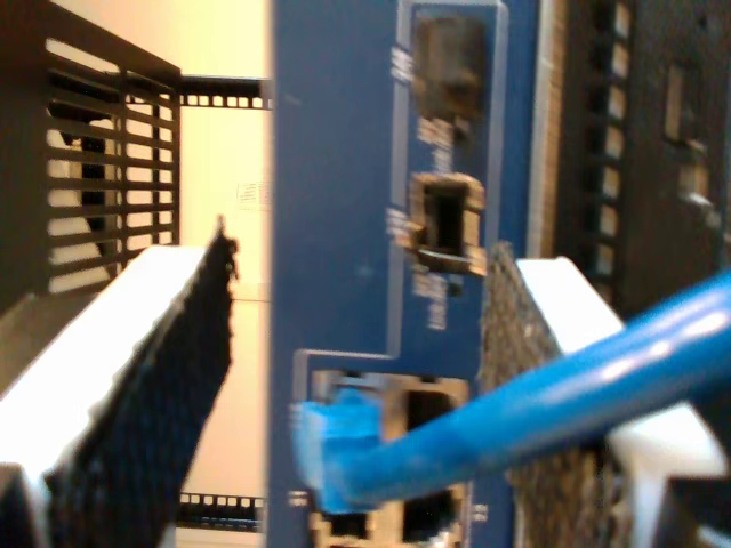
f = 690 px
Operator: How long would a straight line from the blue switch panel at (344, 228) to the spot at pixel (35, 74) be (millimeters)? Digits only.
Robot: 298
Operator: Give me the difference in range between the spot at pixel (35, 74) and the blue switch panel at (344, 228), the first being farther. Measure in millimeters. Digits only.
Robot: 229
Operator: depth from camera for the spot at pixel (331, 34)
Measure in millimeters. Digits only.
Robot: 126
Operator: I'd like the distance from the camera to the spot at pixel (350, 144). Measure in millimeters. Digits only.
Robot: 126
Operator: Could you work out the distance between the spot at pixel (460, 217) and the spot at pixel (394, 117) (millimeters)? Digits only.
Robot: 22
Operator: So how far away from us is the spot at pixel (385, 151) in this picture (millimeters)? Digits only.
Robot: 126
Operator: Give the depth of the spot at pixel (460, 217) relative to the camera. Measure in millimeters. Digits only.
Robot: 126
